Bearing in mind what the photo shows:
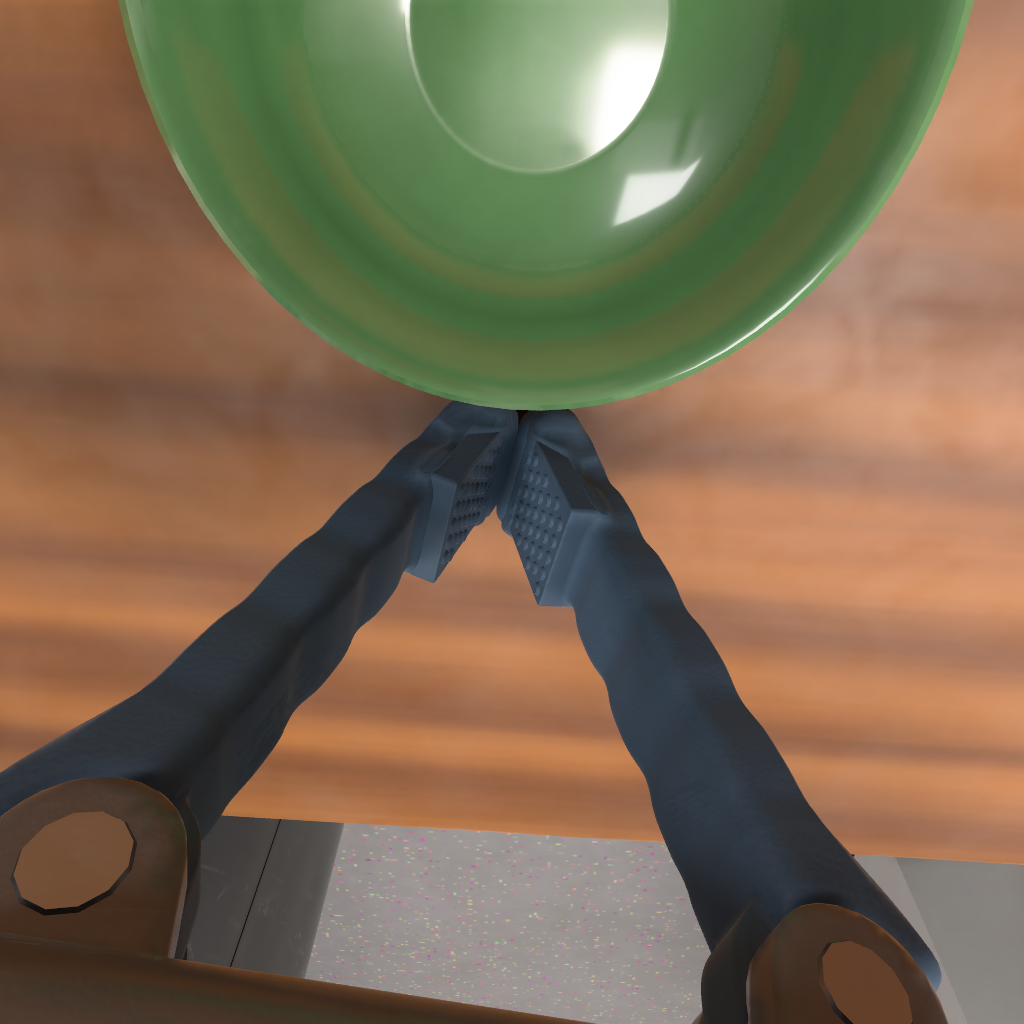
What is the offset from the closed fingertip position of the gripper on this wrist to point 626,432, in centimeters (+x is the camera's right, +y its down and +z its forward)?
(3.0, -0.5, 0.4)

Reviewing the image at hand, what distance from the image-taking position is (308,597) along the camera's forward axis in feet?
0.335

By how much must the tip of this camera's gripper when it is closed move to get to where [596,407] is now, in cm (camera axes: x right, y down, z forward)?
(2.2, -1.1, 0.0)

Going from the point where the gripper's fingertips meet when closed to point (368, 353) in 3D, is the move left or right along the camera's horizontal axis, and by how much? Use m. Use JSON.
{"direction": "left", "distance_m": 0.023}

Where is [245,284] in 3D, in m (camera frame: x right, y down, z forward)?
(-0.061, -0.052, 0.163)

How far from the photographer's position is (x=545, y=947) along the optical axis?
194.2 centimetres

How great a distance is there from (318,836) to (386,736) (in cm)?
37.5

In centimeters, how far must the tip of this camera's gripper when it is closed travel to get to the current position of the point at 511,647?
7.3

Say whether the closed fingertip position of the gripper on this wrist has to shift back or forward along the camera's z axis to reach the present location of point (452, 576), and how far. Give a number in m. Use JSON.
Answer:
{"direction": "forward", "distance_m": 0.031}

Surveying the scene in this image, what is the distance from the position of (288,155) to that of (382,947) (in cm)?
226.7

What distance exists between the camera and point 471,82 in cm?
13.4

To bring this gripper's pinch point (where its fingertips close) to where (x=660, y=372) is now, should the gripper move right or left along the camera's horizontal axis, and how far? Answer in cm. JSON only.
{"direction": "right", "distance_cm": 2.6}

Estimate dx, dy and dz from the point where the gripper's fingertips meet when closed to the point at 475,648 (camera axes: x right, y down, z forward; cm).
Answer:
(-1.0, 5.7, 4.6)

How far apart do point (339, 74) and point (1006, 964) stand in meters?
1.687

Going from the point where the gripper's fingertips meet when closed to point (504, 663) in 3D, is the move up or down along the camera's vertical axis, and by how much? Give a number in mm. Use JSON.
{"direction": "down", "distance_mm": 63}

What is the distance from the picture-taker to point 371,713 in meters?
0.240

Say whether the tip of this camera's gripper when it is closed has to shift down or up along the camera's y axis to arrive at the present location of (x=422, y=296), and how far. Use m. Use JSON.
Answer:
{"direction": "up", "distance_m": 0.026}

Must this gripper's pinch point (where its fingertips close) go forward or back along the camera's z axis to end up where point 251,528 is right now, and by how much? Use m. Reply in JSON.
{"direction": "forward", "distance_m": 0.024}

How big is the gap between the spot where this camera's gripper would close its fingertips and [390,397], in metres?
0.032

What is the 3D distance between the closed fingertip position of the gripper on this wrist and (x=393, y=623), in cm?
7.3
